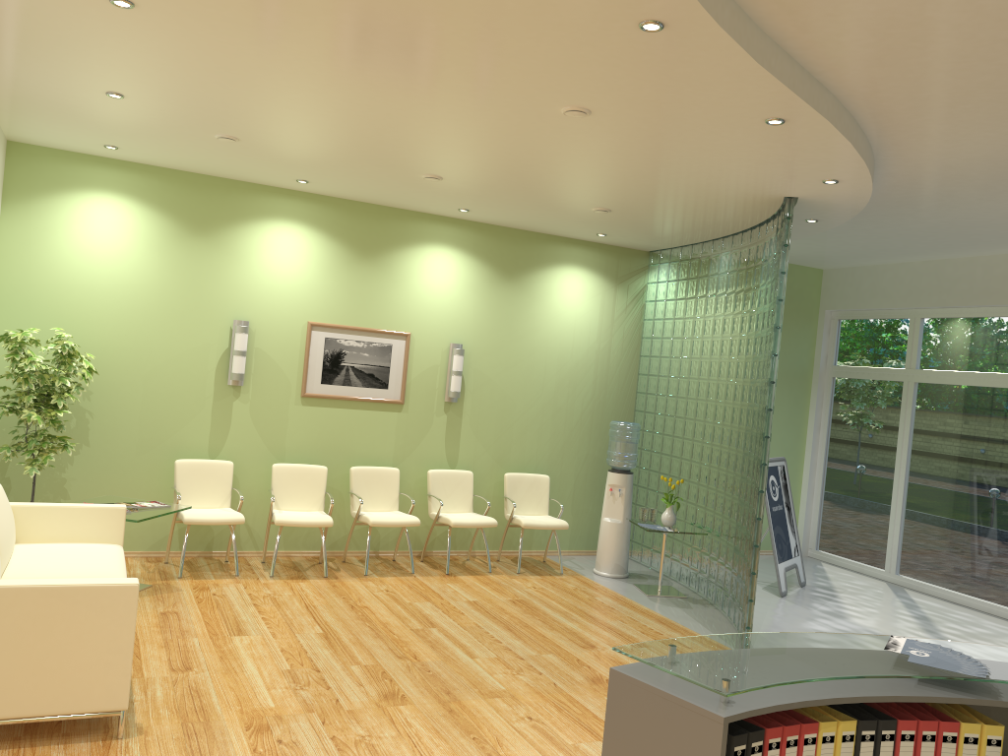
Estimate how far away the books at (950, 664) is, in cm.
266.6
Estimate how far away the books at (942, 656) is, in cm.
275.5
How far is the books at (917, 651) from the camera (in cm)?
281.0
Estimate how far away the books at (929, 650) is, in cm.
279.9
